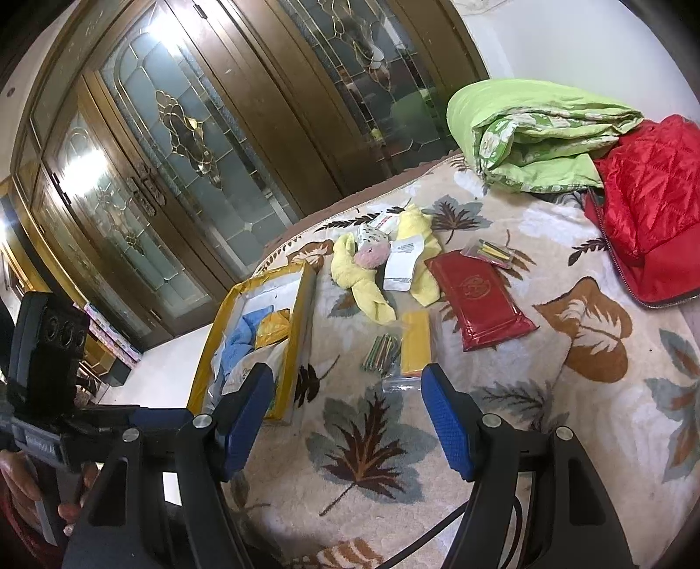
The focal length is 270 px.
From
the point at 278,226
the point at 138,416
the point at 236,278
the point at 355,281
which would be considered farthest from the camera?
the point at 236,278

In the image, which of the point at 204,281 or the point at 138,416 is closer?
the point at 138,416

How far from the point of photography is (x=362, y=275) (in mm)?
381

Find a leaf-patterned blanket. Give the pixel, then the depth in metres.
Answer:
(368,451), 0.226 metres

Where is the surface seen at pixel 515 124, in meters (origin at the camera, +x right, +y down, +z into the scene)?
(0.220, -0.224, 0.248)

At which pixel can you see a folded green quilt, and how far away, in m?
(534,136), 0.260 m

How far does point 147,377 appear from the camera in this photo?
1.69 m

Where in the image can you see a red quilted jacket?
(648, 210)

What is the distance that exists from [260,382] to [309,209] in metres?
1.09

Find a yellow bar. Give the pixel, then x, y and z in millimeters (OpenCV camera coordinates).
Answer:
(416,346), at (72, 52, 272)

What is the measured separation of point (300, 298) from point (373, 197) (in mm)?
370

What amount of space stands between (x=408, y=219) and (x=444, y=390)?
1.098ft

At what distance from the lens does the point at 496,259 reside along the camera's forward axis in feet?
0.97

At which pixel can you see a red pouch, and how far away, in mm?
(481, 302), 266 mm

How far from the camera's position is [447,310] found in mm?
308

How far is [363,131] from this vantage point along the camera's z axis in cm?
88.0

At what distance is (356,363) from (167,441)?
0.867 feet

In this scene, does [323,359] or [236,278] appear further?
[236,278]

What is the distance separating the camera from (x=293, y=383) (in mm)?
314

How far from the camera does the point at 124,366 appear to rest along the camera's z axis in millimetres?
1901

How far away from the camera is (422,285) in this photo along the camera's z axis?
1.110ft

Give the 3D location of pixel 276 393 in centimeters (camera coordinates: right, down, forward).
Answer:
(-8.2, 11.3, 29.4)
